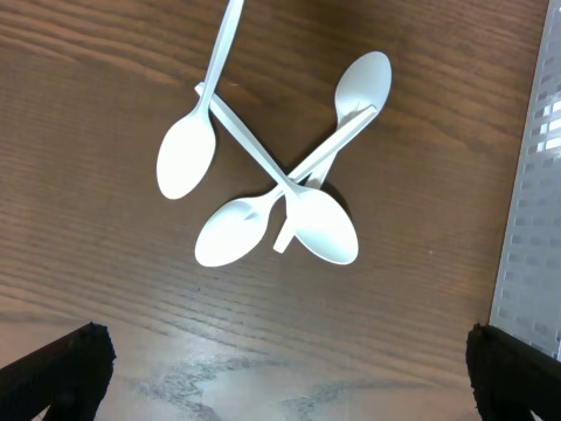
From the jaws, how far left or right is the white plastic spoon at pixel (234,228)?
A. 3.6 cm left
B. 3.6 cm right
A.

